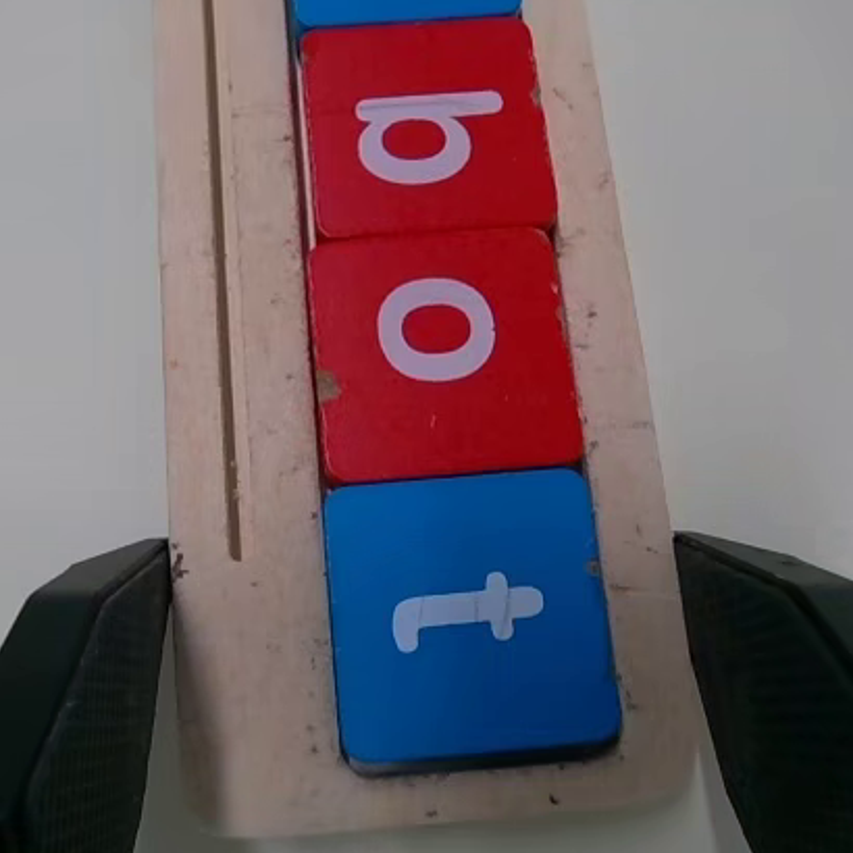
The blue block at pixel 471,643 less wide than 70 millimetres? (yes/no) Yes
